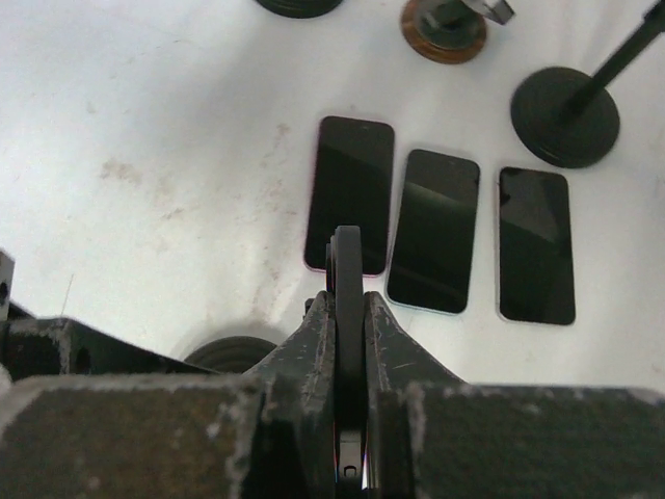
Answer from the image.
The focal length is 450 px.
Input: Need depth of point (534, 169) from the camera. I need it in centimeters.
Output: about 42.7 cm
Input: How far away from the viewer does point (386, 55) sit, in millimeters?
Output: about 450 mm
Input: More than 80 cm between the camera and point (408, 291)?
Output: no
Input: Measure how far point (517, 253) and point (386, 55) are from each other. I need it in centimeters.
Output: about 23.6 cm
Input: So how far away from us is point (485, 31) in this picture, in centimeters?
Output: about 46.3 cm
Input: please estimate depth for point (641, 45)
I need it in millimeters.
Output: about 339 mm
